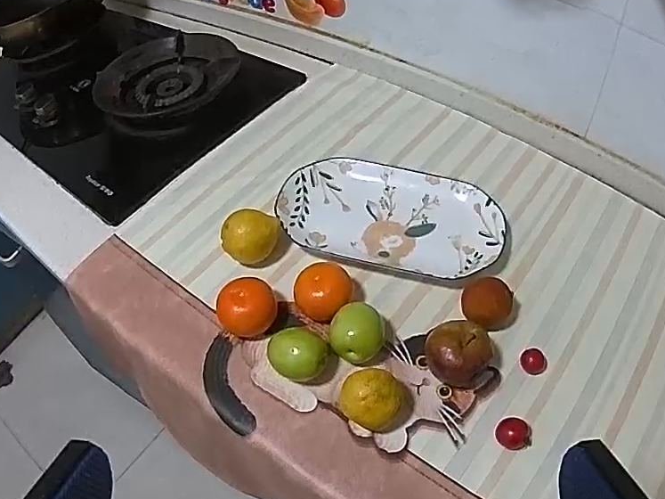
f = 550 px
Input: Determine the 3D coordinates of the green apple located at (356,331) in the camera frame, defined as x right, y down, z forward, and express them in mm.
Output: (22, 47, 527)
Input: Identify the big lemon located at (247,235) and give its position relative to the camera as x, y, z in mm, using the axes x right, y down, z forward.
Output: (-94, -52, 595)
